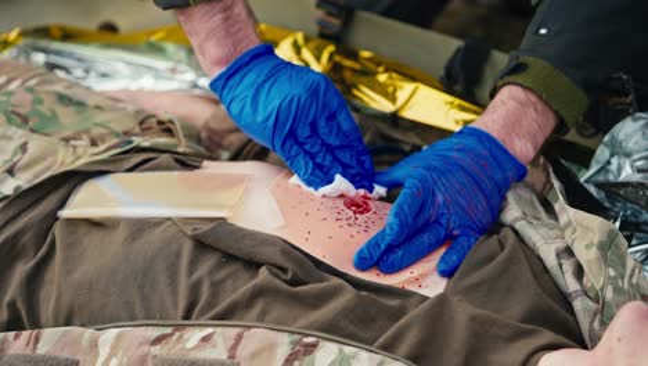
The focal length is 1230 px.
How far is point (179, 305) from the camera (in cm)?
111.5
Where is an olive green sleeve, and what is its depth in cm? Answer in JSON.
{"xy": [547, 86], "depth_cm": 129.7}
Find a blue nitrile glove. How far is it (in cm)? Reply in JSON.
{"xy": [442, 201], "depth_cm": 121.0}
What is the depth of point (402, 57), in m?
1.589
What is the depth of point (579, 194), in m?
1.275
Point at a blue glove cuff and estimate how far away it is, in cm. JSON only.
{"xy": [495, 153], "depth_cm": 126.5}
